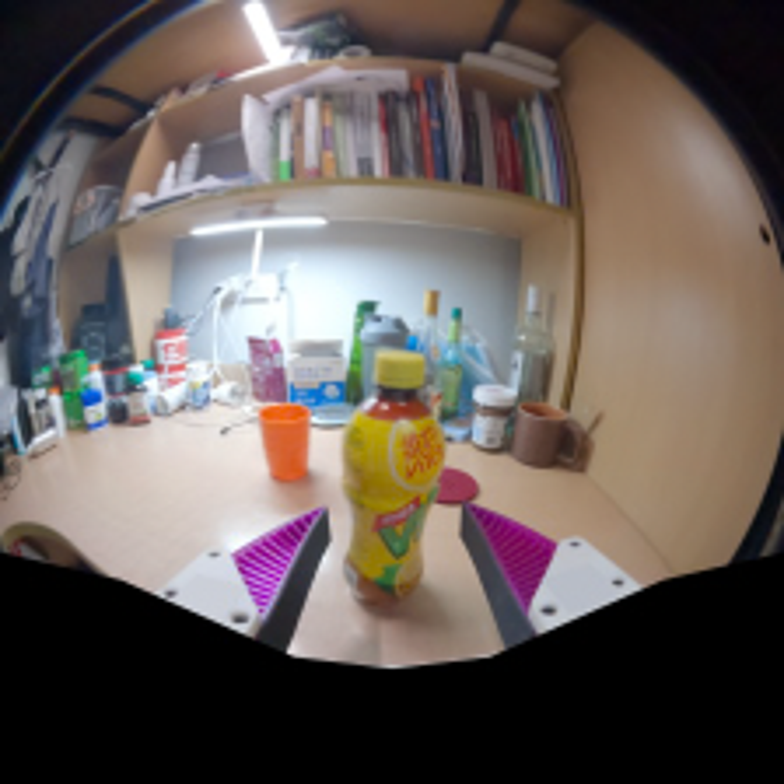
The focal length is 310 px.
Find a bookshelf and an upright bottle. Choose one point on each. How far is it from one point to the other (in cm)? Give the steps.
Bookshelf: pixel (386, 141), depth ≈ 43.1 cm
Upright bottle: pixel (393, 474), depth ≈ 17.0 cm
Gap across the image ≈ 51.6 cm
Depth gap = 43.1 − 17.0 = 26.1 cm
Distance = √(gap across the image² + depth gap²) = √(51.6² + 26.1²) = 57.8 cm
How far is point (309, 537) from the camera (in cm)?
11.6
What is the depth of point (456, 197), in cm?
46.3
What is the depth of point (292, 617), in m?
0.078
